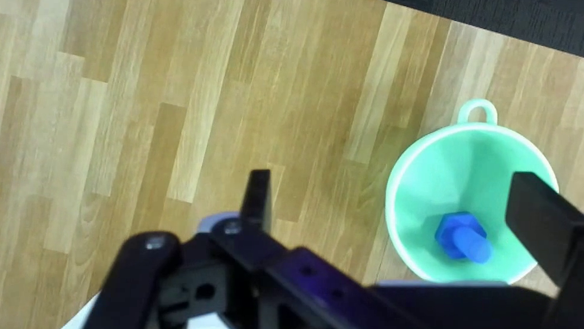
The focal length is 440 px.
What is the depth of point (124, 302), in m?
0.088
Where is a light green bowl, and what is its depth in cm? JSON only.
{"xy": [455, 168], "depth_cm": 44.9}
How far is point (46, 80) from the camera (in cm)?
43.2
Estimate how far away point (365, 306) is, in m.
0.080
